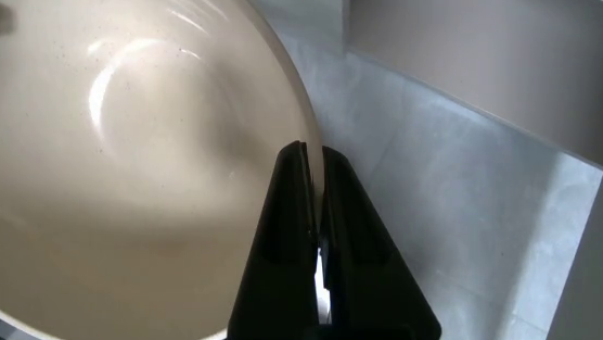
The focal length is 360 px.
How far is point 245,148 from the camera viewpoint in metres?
0.166

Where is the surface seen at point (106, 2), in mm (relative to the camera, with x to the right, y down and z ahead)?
(-83, -71, 145)

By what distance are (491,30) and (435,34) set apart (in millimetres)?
69

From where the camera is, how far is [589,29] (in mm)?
444

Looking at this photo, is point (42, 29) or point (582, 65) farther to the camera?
point (582, 65)

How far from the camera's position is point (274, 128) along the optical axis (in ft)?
0.492

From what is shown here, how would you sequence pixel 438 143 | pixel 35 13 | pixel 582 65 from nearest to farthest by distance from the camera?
pixel 35 13, pixel 582 65, pixel 438 143

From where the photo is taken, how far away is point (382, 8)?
0.476 metres

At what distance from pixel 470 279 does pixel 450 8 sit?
0.430m

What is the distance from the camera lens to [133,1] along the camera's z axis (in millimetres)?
144

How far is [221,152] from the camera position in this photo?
0.172 m

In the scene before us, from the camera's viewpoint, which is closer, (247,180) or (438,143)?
(247,180)

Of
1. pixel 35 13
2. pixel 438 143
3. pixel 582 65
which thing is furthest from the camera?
pixel 438 143

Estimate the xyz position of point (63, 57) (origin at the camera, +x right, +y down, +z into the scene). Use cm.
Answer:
(-11.1, -5.3, 15.8)

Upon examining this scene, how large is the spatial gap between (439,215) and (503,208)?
0.331ft

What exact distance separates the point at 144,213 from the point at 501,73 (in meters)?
0.464

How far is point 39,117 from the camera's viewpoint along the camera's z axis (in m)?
0.164

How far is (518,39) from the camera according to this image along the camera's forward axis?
0.457 meters

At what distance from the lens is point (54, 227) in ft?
0.537

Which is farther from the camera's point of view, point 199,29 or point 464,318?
point 464,318

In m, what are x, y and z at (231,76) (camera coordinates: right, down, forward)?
(-0.031, -0.041, 0.153)

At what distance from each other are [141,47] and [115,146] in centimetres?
5.4

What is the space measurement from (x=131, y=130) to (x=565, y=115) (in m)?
0.501
